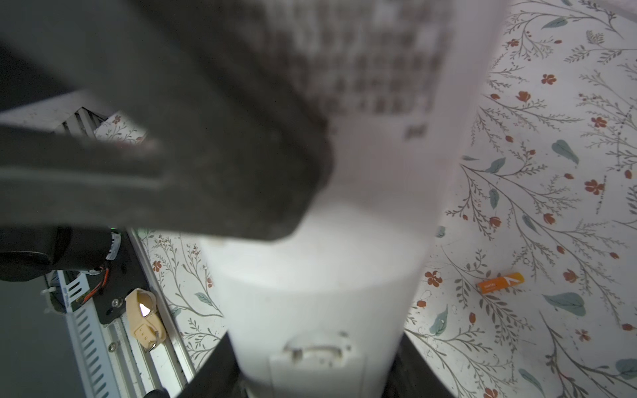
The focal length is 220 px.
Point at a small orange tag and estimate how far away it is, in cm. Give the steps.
Pixel: (487, 286)
Edges: (479, 289), (522, 276)
Span in pixels = sqrt((522 - 479)^2 + (289 - 276)^2) = 45 px
True span: about 4.3 cm
Depth = focal length * true span / span in pixels = 220 * 4.3 / 45 = 21.0 cm
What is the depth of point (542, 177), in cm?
25.9
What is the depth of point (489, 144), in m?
0.28
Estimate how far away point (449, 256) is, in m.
0.25
